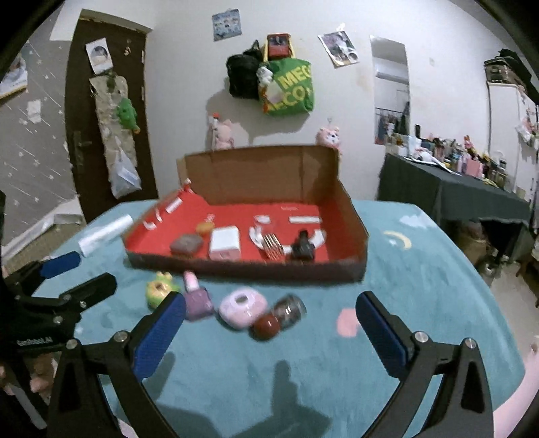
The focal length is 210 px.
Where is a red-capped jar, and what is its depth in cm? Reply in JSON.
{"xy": [280, 318], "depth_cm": 19.0}
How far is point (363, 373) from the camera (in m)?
0.142
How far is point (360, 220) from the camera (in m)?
0.243
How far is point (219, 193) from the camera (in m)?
0.483
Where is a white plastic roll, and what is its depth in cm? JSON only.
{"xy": [106, 234], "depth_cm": 35.9}
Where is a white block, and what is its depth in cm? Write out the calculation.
Location: (225, 248)
Edge pixels: (209, 243), (240, 243)
Span in pixels = 240 − 209 = 31 px
Actual span ≈ 4.6 cm
Depth = focal length × actual span / span in pixels = 210 × 4.6 / 31 = 31.2 cm
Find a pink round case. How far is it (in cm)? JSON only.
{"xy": [243, 308], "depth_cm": 19.9}
